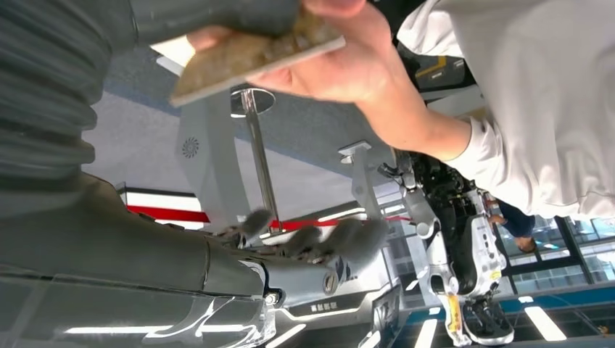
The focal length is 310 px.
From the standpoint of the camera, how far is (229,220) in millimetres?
1312

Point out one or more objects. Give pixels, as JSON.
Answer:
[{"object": "card", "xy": [254, 57]}]
